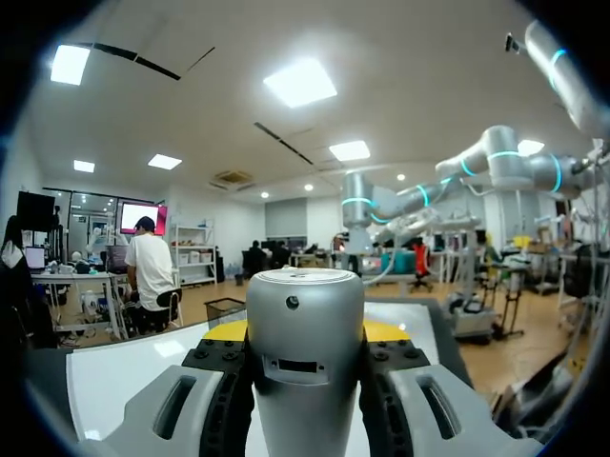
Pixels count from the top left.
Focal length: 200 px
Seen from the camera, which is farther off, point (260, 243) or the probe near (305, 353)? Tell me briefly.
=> Of the two, point (260, 243) and the probe near (305, 353), the farther is point (260, 243).
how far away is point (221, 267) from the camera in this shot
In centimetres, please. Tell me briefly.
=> Along the camera's viewing axis, point (221, 267) is 506.4cm out.
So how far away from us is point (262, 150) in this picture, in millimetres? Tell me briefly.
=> Point (262, 150) is at a depth of 3206mm.
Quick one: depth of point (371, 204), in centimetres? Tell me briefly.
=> The estimated depth of point (371, 204) from the camera is 64.4cm.
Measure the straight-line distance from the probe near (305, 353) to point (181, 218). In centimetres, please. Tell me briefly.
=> The probe near (305, 353) and point (181, 218) are 531.7cm apart.
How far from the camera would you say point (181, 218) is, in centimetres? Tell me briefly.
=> Point (181, 218) appears at a camera distance of 429.4cm.
